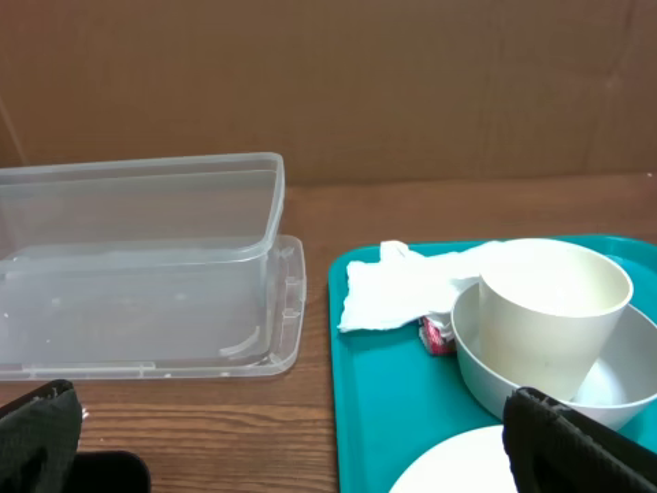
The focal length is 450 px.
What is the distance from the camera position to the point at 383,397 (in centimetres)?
29.8

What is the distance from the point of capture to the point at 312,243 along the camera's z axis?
1.569ft

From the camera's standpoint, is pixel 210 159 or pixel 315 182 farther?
pixel 315 182

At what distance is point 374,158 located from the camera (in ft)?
1.994

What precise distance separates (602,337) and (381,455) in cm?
13.6

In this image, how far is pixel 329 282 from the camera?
0.396m

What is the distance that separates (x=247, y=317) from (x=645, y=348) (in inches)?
9.78

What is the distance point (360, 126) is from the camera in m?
0.584

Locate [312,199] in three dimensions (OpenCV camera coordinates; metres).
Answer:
(-0.021, -0.061, 0.576)

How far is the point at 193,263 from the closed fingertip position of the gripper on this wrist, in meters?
0.191

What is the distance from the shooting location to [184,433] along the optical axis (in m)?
0.278

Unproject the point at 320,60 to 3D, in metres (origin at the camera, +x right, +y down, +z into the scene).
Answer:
(-0.010, -0.225, 0.540)

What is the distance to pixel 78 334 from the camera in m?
0.308

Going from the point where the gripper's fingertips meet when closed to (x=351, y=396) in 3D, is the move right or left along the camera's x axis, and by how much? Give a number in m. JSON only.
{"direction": "right", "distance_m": 0.023}

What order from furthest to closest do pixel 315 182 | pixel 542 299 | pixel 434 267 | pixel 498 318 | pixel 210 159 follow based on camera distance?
1. pixel 315 182
2. pixel 210 159
3. pixel 434 267
4. pixel 542 299
5. pixel 498 318

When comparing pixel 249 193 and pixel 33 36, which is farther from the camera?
pixel 33 36

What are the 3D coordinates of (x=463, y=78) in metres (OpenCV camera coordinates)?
(0.162, -0.203, 0.550)

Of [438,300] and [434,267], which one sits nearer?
[438,300]

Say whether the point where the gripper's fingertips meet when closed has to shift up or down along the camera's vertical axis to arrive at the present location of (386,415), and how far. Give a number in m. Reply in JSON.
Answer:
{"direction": "down", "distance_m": 0.074}

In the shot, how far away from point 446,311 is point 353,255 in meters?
0.119

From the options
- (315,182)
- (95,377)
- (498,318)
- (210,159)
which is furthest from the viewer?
(315,182)

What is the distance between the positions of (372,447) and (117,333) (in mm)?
191

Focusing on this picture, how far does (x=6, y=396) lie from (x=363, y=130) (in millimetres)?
476

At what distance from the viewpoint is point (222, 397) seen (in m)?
0.303

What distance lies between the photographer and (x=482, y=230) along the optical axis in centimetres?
48.9

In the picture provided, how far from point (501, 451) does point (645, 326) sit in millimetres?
122

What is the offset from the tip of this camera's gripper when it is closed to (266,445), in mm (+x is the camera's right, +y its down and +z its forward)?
(-30, 89, 175)
